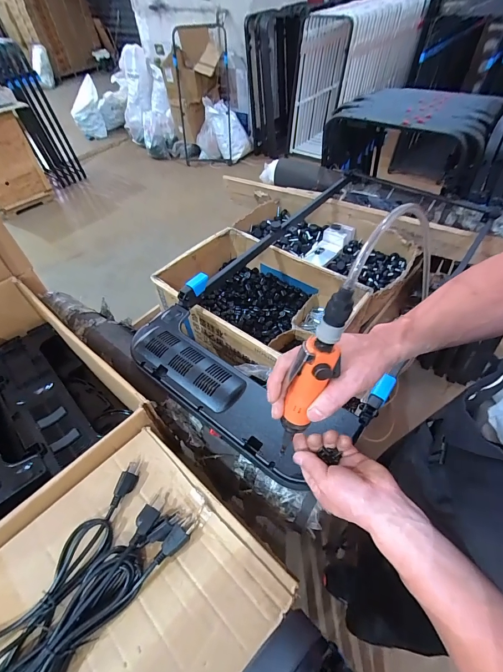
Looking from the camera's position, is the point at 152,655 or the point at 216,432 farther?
the point at 216,432

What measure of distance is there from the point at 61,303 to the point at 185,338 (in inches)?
16.02

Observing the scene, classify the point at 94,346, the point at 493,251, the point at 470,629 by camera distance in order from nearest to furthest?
the point at 470,629, the point at 94,346, the point at 493,251

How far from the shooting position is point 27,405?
0.67m

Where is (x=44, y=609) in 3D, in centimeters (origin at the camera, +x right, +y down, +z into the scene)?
(-25.6, 33.9, 37.6)

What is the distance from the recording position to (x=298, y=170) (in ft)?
4.35

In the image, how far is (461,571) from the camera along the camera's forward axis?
1.034 feet

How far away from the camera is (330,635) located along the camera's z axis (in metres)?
1.01

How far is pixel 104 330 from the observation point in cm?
76.2

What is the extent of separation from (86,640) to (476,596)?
1.426ft

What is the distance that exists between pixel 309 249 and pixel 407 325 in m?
0.80

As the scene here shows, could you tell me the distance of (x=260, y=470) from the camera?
535mm

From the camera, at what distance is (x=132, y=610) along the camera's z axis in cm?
39.1

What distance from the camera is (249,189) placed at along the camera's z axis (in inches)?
51.39

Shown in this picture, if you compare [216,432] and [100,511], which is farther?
[216,432]

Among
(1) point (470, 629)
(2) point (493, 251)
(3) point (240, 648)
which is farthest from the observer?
(2) point (493, 251)

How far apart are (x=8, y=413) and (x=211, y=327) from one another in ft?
1.56

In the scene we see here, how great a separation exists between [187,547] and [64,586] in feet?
0.53

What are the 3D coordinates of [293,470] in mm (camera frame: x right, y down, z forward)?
(65, 211, 493)

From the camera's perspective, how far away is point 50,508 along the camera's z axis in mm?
458

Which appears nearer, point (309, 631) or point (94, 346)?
point (309, 631)

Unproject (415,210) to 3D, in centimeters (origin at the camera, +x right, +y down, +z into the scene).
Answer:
(52.6, -40.3, 106.2)

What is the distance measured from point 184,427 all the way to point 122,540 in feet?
0.67
